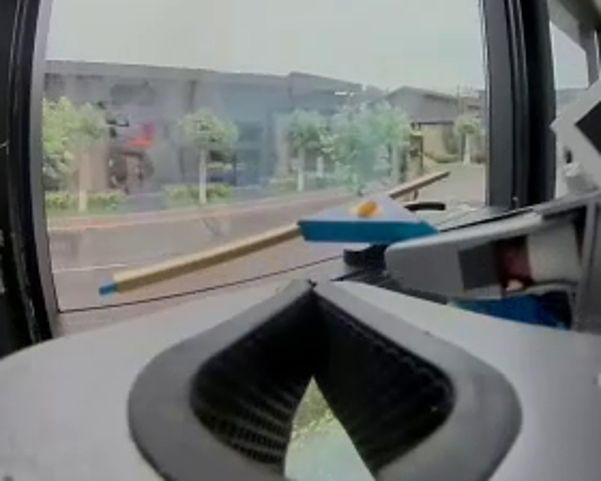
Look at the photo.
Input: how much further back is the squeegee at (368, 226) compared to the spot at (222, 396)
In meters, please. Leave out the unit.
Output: 0.130
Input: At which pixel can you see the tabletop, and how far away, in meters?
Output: Not in the image.
